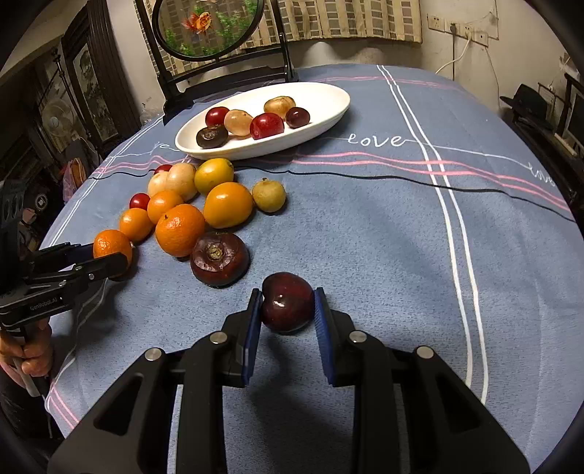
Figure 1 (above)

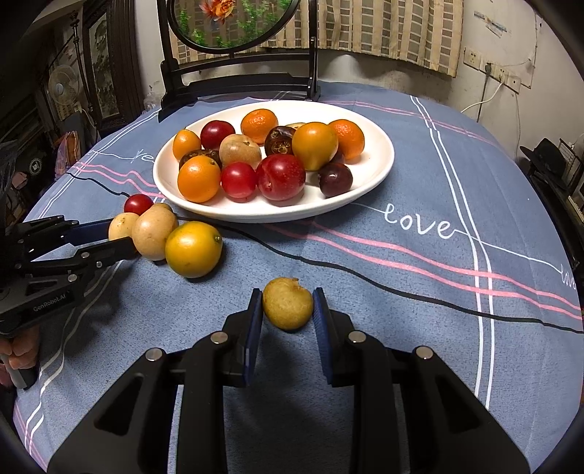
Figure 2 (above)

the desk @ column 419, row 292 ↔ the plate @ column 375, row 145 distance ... 6.5 inches.
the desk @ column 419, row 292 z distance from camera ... 5.2 inches.
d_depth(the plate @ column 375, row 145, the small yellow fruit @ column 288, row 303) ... 4.3 inches.
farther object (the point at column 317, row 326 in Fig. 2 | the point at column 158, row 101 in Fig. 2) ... The point at column 158, row 101 in Fig. 2.
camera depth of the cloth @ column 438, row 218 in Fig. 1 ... 5.7 inches.
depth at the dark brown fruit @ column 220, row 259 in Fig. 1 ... 5.7 inches.
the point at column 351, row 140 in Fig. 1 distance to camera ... 9.2 inches.
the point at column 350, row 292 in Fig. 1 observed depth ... 5.1 inches.
